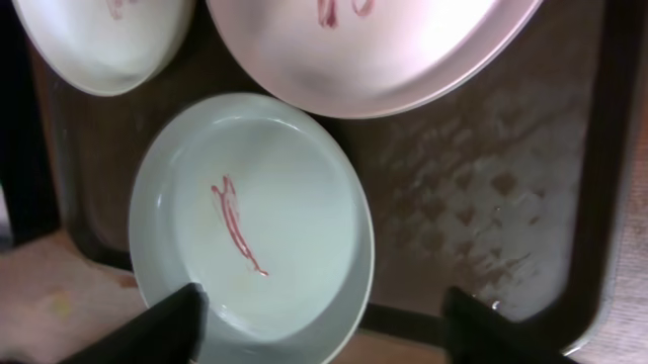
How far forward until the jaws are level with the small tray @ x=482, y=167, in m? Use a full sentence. In the pointing direction, the distance still to close between the jaws and the small tray @ x=482, y=167 is 0.091 m.
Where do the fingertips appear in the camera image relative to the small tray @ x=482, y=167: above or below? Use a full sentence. In the camera image, the fingertips are below the small tray @ x=482, y=167.
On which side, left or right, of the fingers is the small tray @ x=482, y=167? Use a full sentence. To grasp the small tray @ x=482, y=167, the jaws have to slide right.
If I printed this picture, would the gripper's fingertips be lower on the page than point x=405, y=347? No.
